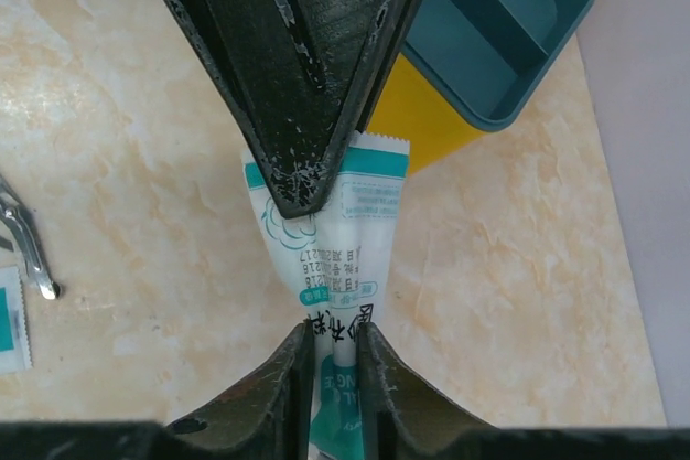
Say whether the arm needs to shift left or right to align with the dark teal compartment tray located at column 486, row 44. right
Along the approach vector, what's the offset from the TCP to the dark teal compartment tray located at column 486, row 44? I need it in cm. Just the number. 21.6
How far would my fingertips travel in a straight line to get to the gauze pack located at column 330, row 245? I need it in cm. Just the number. 3.3
